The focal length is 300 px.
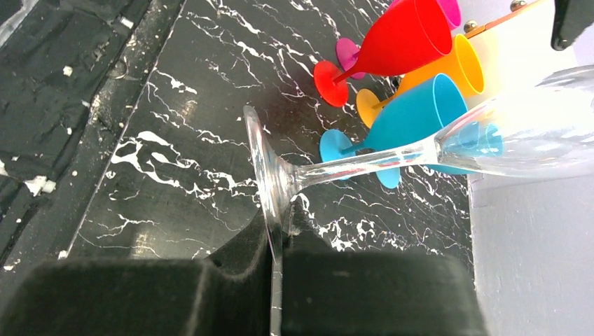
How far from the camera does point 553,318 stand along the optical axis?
536mm

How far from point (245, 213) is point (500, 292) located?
0.583 m

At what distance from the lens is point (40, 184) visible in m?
0.215

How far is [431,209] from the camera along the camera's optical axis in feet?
1.911

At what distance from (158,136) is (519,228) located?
0.706 metres

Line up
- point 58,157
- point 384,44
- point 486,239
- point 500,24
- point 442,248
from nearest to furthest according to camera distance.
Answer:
point 58,157 → point 384,44 → point 500,24 → point 442,248 → point 486,239

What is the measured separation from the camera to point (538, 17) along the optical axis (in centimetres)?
43.5

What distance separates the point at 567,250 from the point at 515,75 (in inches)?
14.09

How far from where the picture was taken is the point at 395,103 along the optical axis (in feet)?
1.088

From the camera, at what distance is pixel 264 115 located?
1.194ft

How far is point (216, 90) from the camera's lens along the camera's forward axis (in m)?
0.328

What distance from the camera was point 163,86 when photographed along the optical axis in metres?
0.290

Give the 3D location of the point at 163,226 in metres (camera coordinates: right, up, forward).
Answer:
(-0.115, -0.048, 0.260)

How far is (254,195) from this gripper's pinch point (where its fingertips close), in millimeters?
184

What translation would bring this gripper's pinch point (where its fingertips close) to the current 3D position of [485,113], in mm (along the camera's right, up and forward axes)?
(93, 44, -12)

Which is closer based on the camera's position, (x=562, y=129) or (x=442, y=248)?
(x=562, y=129)

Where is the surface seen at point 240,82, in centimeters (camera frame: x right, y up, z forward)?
(-6.6, 10.3, 35.2)

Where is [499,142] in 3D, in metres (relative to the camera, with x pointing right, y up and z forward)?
(0.090, 0.013, 0.134)

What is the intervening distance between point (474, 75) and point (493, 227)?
0.400 m

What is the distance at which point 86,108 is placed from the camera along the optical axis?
0.246 m

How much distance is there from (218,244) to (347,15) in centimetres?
46.4

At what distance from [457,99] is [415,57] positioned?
0.220 ft

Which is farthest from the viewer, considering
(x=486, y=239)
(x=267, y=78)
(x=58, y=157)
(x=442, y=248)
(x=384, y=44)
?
(x=486, y=239)

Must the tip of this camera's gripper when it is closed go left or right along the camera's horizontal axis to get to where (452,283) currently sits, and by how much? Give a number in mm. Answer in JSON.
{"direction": "right", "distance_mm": 24}

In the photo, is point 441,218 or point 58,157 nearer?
point 58,157

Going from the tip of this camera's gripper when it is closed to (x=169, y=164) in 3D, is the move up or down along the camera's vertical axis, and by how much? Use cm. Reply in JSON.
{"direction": "up", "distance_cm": 2.3}
